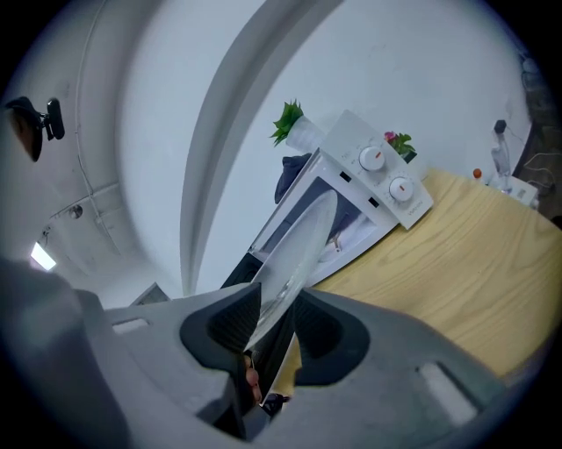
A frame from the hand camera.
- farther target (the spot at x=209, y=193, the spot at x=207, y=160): spot at x=209, y=193
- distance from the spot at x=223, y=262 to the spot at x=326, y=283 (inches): 38.5
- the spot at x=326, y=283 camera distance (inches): 14.6
